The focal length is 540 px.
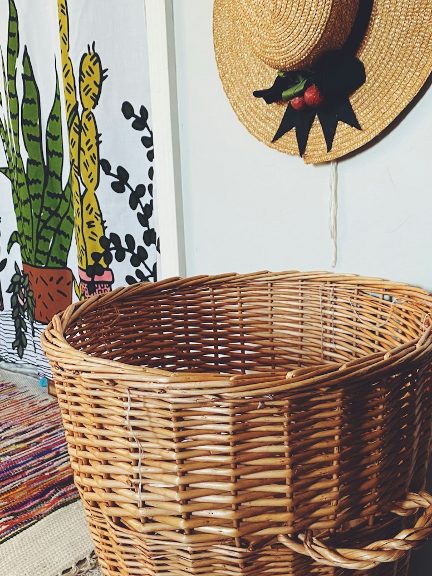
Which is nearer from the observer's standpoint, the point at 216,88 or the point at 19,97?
the point at 216,88

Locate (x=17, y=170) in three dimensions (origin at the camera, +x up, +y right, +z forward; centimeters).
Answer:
(36, -60, 168)

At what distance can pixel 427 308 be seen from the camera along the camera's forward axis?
0.65 m

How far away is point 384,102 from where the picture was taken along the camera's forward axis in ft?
2.48

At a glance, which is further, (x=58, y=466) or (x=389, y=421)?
(x=58, y=466)

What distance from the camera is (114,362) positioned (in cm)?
48

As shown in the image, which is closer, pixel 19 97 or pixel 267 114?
pixel 267 114

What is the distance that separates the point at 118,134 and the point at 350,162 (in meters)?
0.66

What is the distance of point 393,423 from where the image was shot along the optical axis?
0.51 meters

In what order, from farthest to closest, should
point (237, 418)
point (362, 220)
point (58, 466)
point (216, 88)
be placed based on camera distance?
point (58, 466) → point (216, 88) → point (362, 220) → point (237, 418)

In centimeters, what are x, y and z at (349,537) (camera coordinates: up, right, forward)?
(-25, 13, 52)

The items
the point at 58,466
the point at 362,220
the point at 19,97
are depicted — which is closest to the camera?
the point at 362,220

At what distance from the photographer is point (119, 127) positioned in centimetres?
130

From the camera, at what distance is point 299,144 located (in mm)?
858

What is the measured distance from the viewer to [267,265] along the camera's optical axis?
100 cm

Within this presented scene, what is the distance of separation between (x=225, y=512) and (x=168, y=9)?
961mm

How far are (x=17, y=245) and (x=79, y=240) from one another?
1.49 feet

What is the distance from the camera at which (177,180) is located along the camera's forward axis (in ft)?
3.69

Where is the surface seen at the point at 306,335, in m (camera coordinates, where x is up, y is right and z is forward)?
(-0.08, 0.15, 0.87)

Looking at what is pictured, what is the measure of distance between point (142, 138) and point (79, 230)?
34 centimetres

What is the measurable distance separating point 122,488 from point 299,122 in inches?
23.8

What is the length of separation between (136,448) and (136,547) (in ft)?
0.43

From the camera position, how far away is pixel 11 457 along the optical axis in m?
1.36
